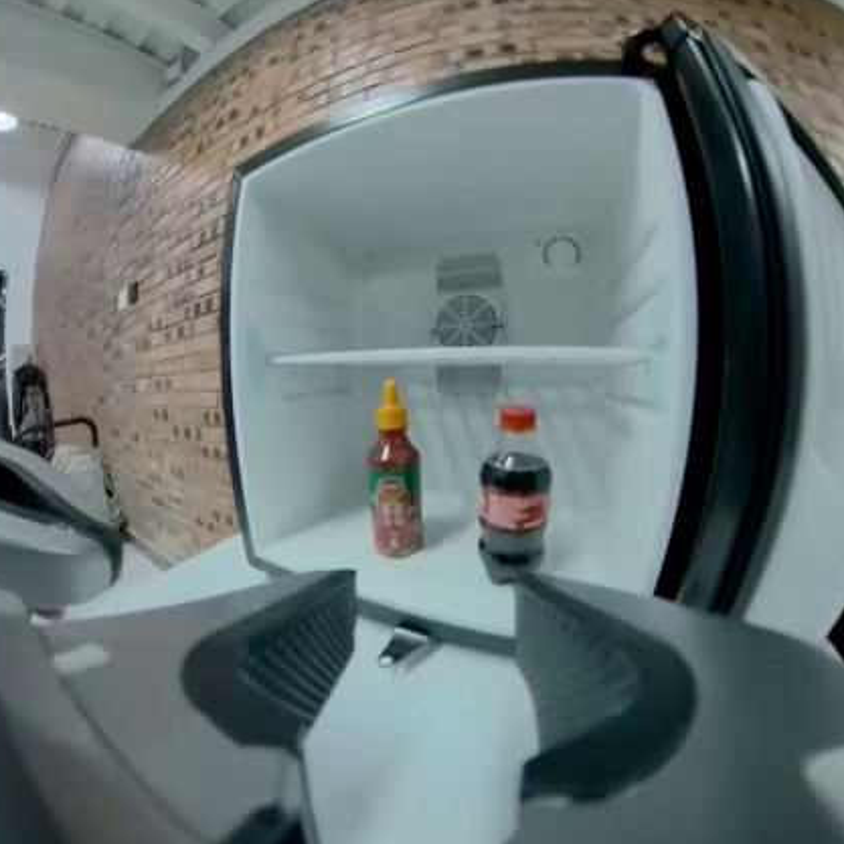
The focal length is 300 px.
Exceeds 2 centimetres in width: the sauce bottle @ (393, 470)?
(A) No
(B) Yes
B
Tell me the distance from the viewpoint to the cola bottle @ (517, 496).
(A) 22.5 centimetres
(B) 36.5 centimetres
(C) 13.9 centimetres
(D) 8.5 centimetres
A
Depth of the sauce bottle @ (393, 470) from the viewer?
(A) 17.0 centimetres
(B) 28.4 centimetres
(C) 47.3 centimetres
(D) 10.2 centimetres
B
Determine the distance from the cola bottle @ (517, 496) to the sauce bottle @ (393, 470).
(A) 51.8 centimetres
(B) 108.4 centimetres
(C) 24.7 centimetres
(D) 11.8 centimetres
D
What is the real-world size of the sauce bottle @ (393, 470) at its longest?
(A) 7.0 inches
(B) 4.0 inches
A
